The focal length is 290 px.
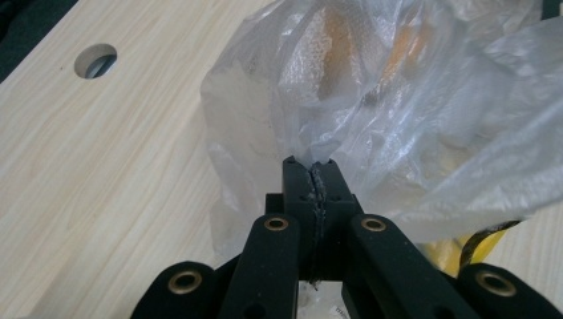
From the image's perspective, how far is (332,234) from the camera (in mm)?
81

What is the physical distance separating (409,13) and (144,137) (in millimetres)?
249

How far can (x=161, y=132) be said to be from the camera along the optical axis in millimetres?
281

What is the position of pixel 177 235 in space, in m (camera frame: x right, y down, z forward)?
(-0.088, 0.064, 0.242)

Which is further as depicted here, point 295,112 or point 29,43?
point 29,43

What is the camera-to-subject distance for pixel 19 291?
0.769ft

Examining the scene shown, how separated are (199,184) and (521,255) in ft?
0.862

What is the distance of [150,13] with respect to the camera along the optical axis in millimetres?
345

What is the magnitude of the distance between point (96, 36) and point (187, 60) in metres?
0.125

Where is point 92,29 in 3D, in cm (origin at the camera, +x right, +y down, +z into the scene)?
(-22.7, -15.6, 34.3)

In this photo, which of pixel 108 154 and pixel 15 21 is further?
pixel 15 21

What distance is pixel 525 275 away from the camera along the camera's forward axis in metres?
0.212

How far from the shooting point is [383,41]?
0.395ft

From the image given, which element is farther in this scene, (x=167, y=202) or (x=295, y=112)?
(x=167, y=202)

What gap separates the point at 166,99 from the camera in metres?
0.296

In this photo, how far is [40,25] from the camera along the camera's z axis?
4.374 ft

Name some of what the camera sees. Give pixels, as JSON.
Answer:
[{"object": "film", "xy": [400, 120]}]

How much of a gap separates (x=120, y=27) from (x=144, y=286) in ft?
0.965
